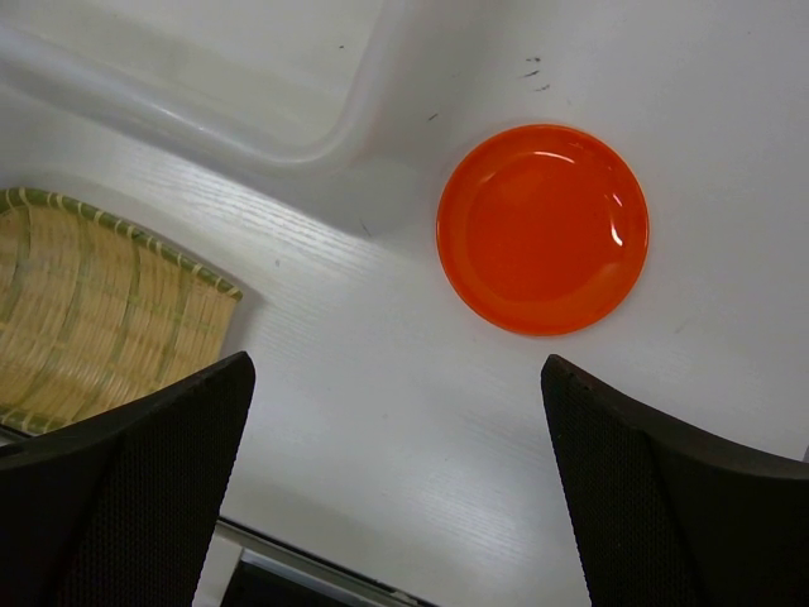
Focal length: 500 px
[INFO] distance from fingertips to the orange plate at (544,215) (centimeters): 24.9
